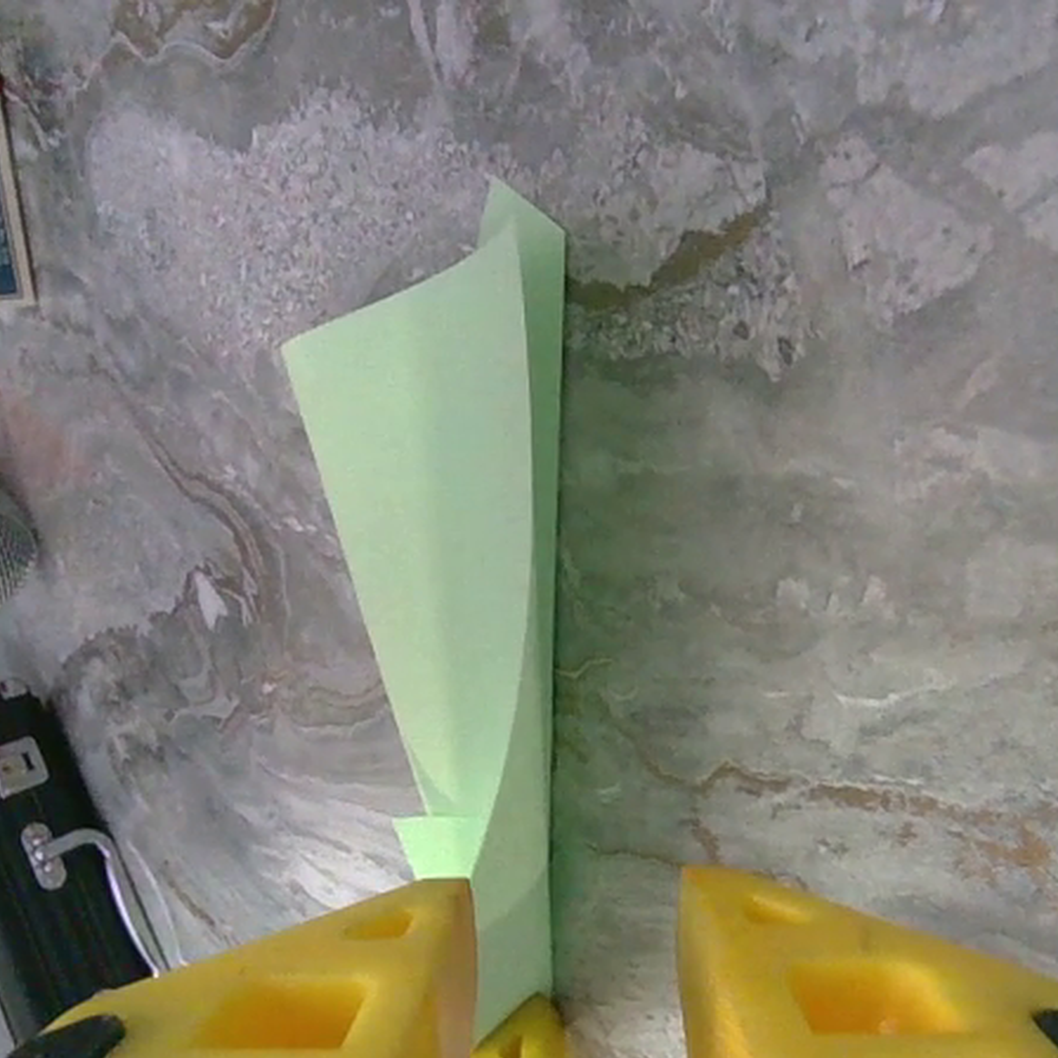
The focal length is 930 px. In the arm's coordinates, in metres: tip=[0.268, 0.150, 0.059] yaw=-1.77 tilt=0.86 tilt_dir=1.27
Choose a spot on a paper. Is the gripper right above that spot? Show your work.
Paper: pixel (426, 390)
Going straight down, the gripper lands at: (835, 752)
Gap right in the image ≈ -0.080 m
Gap up in the image ≈ 0.039 m
Image right, in the arm's axes = (cos(yaw), sin(yaw)) = (cos(-1.77), sin(-1.77)) = (-0.198, -0.980)
Image up, in the arm's axes = (-sin(yaw), cos(yaw)) = (0.980, -0.198)
Move = gap right × image right + gap up × image up = -0.080 × (-0.198, -0.980) + 0.039 × (0.980, -0.198) = (0.054, 0.071) m
Goal = tip + move = (0.268, 0.150) + (0.054, 0.071) = (0.322, 0.221) m
Length of the move = √(0.054² + 0.071²) = 0.089 m
Lined up (within 0.02 m)? 0.089 ≥ 0.02, so no
